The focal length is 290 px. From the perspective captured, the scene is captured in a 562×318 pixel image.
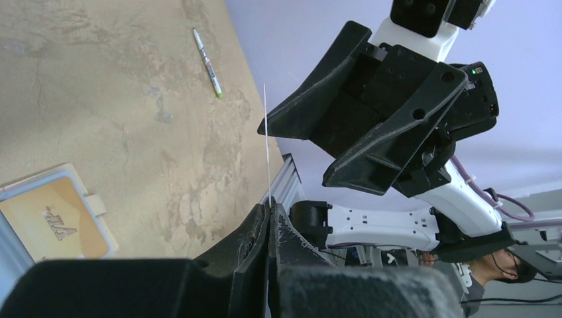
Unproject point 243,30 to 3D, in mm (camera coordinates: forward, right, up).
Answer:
(705, -104, 325)

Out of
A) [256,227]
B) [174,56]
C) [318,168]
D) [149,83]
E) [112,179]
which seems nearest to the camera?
[256,227]

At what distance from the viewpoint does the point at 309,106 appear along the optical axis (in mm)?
215

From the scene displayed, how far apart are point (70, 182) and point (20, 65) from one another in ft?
0.382

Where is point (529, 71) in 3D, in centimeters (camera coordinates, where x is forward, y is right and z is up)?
(58.1, 50.5, 18.7)

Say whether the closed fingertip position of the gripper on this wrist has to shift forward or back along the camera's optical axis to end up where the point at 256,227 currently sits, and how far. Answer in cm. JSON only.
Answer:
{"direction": "back", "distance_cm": 4.4}

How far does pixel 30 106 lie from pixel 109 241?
14.9 centimetres

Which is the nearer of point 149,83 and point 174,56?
point 149,83

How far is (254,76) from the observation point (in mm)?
745

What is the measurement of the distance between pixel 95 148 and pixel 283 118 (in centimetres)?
23.9

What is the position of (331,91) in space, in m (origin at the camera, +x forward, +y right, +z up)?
(0.225, 0.036, 0.056)

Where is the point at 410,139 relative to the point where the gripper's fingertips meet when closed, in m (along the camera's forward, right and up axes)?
(0.052, 0.096, 0.041)

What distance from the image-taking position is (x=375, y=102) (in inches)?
8.76

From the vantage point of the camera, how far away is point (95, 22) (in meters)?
0.343

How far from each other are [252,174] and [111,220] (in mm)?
336

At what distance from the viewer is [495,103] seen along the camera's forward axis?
251 mm

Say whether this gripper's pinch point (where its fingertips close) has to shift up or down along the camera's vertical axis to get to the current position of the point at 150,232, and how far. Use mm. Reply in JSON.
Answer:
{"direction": "down", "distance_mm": 64}

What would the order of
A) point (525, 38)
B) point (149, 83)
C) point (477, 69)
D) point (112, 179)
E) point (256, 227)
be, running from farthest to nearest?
point (525, 38) > point (149, 83) > point (112, 179) > point (477, 69) > point (256, 227)

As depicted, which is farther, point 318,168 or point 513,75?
point 318,168

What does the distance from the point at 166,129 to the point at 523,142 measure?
2.462 feet

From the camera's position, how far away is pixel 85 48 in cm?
32.4

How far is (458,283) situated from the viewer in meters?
0.582

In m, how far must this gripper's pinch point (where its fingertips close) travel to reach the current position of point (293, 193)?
0.649

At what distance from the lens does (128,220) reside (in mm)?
331

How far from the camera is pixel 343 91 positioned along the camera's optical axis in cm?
23.5

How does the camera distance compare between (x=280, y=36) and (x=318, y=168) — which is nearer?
(x=280, y=36)

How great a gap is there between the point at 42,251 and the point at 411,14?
1.184 ft
